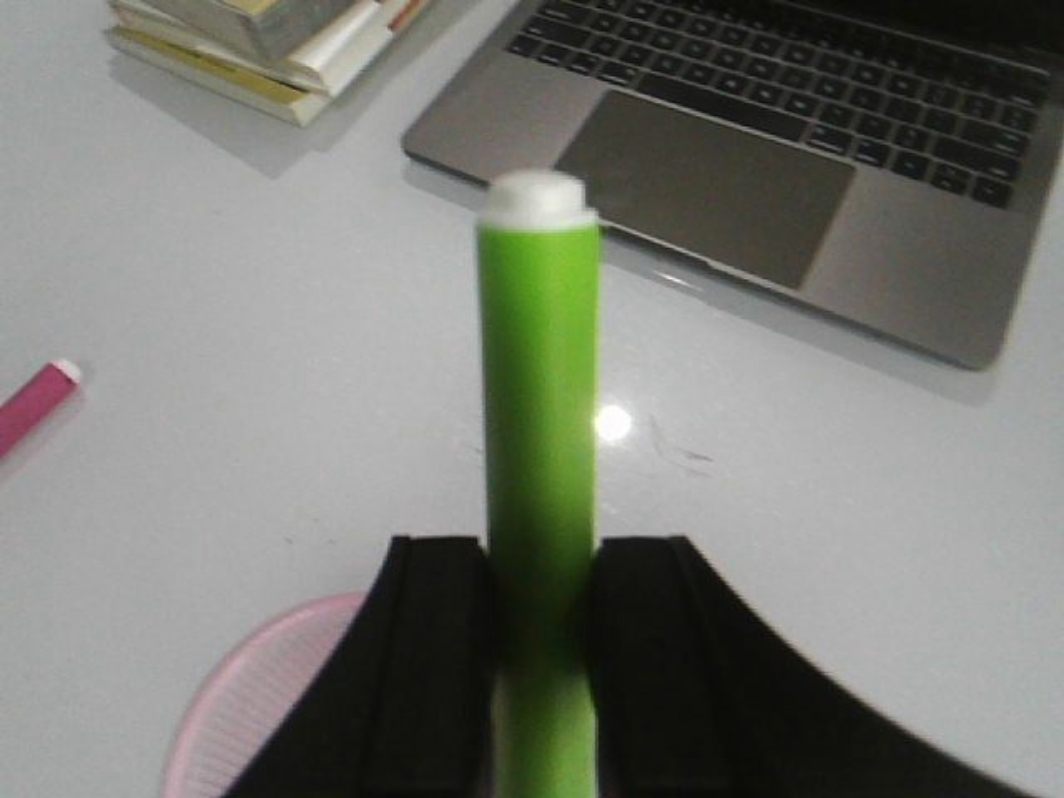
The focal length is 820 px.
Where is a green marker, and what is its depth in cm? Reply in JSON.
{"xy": [537, 233], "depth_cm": 8.7}
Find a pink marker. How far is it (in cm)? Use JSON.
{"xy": [54, 383], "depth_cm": 36.4}
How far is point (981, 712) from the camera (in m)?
0.284
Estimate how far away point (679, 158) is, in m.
0.421
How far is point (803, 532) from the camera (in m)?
0.322
